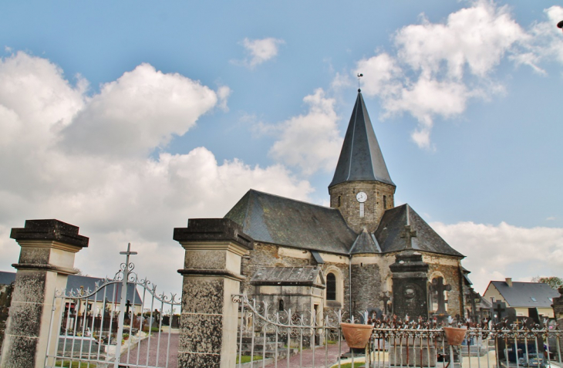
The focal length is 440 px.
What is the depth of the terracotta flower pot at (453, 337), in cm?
671.5
